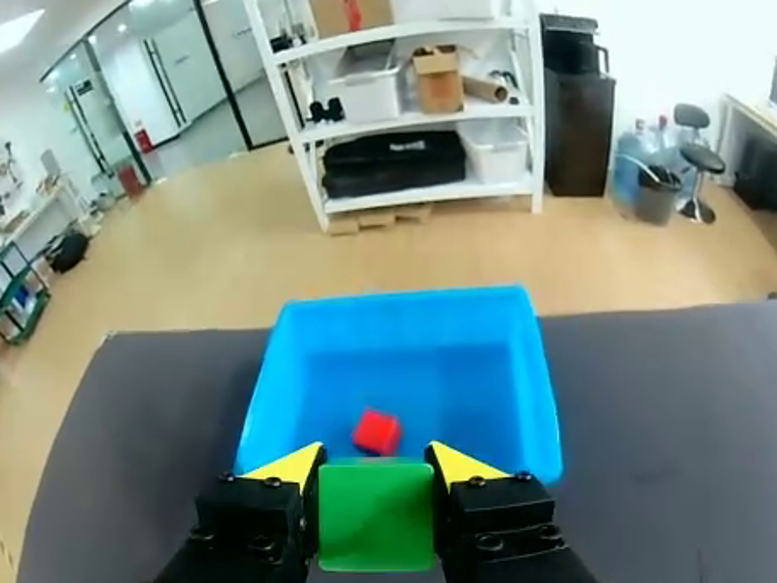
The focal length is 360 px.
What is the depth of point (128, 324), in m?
1.725
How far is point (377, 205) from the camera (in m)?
1.735
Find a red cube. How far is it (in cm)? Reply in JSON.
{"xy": [379, 432], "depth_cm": 27.5}
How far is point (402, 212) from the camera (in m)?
1.763
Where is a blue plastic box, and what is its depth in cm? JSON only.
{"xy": [450, 360], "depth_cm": 34.2}
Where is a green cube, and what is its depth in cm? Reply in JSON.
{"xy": [375, 502], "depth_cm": 10.1}
